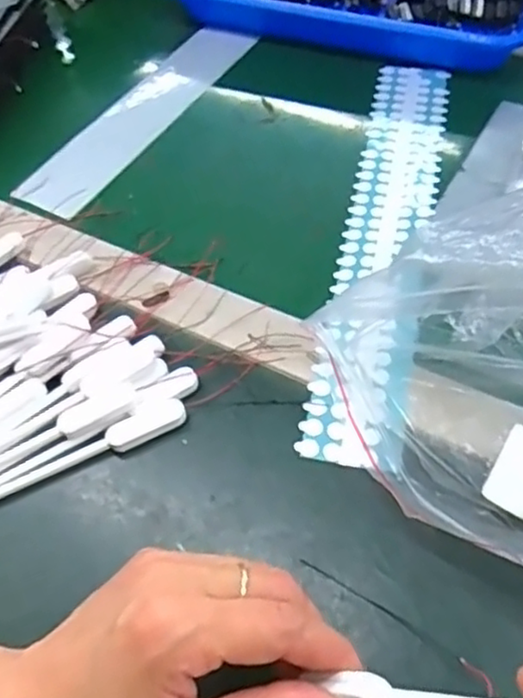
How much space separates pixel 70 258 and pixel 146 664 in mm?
295

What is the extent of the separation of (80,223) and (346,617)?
322 millimetres

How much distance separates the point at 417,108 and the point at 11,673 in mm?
484

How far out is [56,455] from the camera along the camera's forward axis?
15.00 inches

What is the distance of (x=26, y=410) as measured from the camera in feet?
1.285

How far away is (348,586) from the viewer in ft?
1.089

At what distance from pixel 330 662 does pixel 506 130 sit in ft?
1.349

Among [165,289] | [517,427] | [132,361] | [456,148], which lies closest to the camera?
[517,427]

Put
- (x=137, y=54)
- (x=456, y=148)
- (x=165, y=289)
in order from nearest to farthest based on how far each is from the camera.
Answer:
(x=165, y=289) < (x=456, y=148) < (x=137, y=54)

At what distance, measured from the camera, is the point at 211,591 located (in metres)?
0.246

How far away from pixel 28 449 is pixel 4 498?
0.092 feet

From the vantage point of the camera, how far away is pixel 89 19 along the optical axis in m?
0.673

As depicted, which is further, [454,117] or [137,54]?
[137,54]

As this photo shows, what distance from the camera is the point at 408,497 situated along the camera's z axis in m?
0.344

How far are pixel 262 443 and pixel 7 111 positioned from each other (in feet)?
1.242

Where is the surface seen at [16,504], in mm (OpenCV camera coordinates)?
(-132, 84, 375)

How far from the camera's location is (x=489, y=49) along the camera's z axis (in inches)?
21.55

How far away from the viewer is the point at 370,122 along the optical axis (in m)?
0.538

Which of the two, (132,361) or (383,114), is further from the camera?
(383,114)

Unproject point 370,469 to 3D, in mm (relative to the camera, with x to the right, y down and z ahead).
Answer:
(59, 65, 365)

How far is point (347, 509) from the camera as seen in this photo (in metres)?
0.356

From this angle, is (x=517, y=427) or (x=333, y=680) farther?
(x=517, y=427)

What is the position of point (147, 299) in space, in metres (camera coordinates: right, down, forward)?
(-0.074, -0.032, 0.440)
